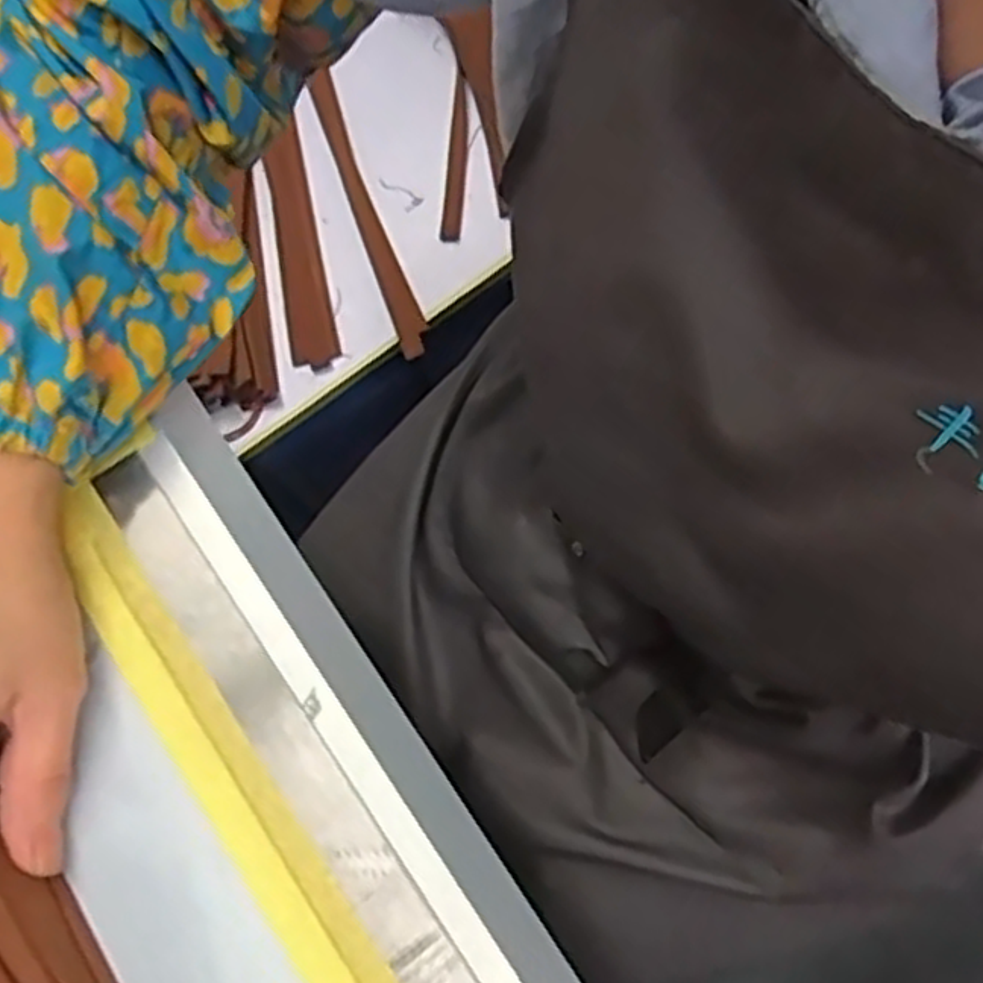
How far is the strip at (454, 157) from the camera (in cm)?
80.6
